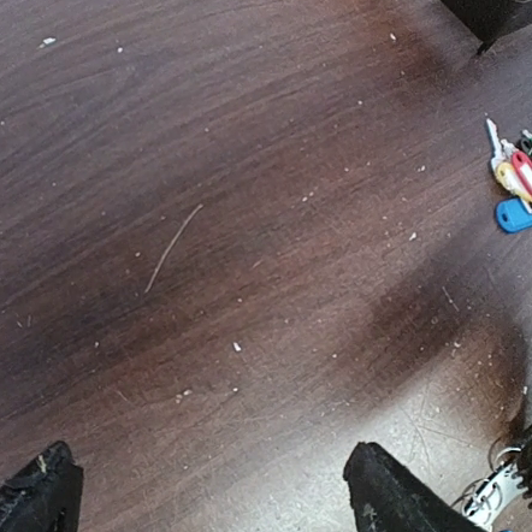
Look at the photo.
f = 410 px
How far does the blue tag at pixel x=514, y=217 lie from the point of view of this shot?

~22.3 cm.

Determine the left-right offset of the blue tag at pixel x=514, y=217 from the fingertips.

Right by 20.3 cm.

